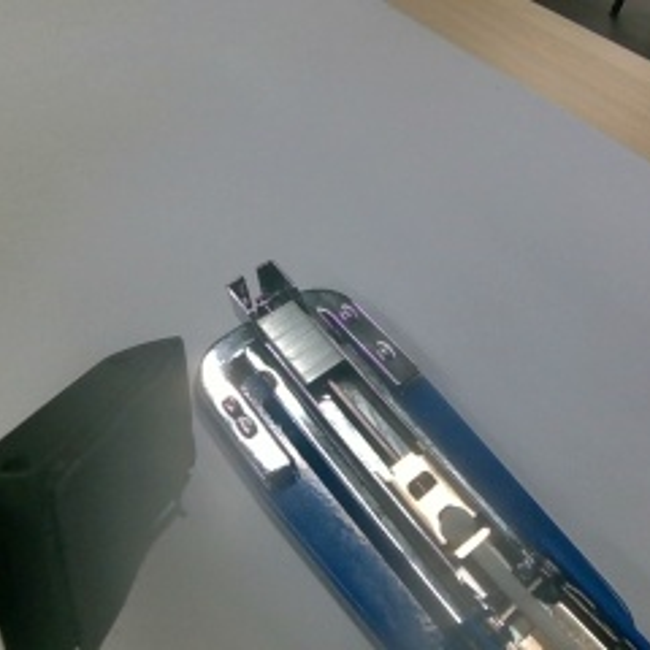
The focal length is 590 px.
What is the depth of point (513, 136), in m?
0.254
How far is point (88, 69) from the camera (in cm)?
28.4
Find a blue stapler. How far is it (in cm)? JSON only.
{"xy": [456, 572], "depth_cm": 12.4}
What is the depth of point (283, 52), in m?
0.292
